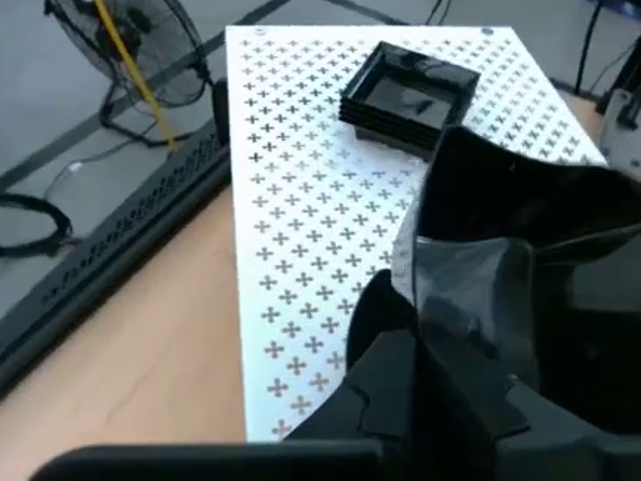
camera range to the point at (492, 387):
7.0 centimetres.
Euclidean distance the point at (99, 280) to the black mini plate at pixel (555, 278):
31.6 centimetres.
the point at (632, 110) → the point at (407, 28) length:
30.7 centimetres.
the black mini plate at pixel (555, 278) observed depth:
13.4 centimetres.
farther object (the point at (99, 280) | the point at (507, 268)):
The point at (99, 280).
foreground pick, the point at (80, 104) vs the point at (632, 110):
The point at (632, 110).
